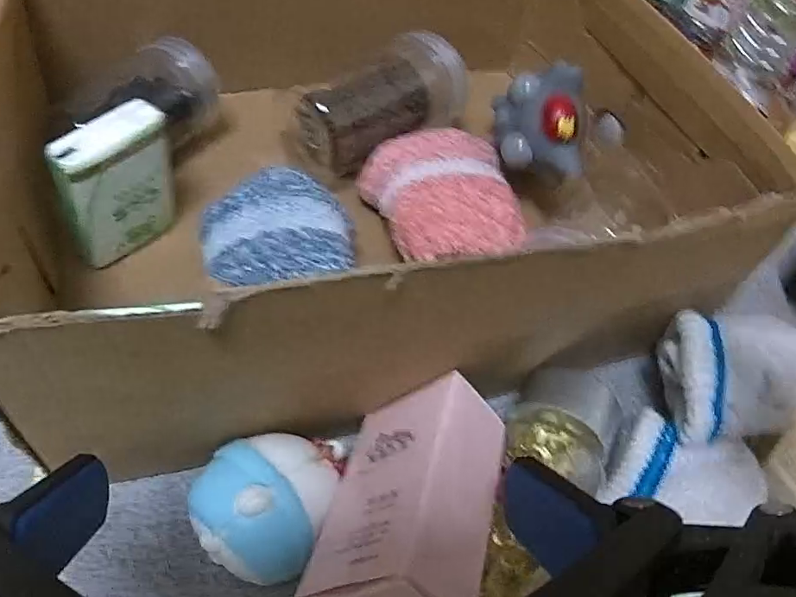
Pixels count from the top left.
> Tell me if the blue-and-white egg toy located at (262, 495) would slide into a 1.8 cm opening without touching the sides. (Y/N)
N
